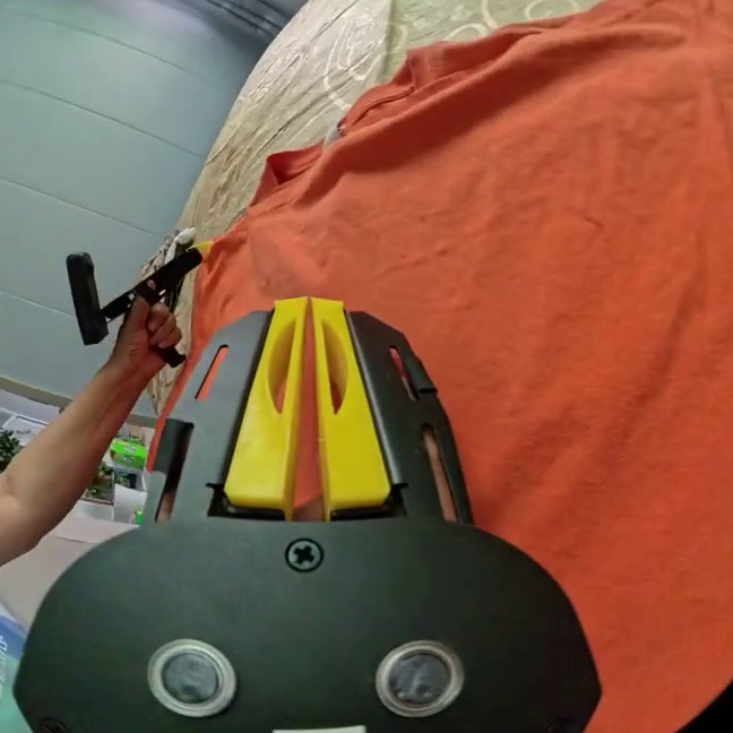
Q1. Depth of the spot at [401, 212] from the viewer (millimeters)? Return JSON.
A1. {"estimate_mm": 223}

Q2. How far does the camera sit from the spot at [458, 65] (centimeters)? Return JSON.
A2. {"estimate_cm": 18.8}

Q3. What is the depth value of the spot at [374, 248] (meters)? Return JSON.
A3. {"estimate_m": 0.235}

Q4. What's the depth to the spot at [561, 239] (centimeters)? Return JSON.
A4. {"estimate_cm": 13.6}

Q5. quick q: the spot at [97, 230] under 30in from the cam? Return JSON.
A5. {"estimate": false}

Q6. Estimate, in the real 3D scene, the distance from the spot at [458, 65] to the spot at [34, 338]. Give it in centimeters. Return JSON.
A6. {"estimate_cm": 253.0}

